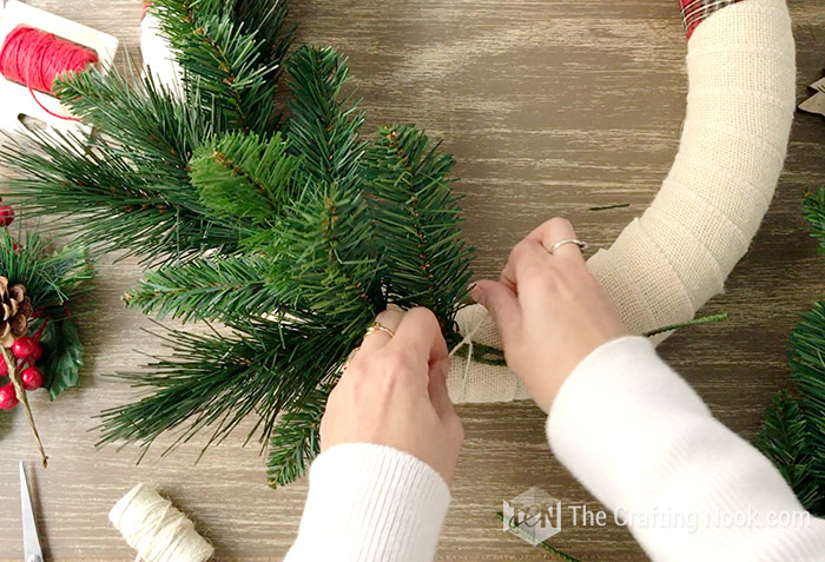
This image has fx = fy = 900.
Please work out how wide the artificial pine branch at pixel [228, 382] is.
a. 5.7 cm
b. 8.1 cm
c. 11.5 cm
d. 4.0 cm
b.
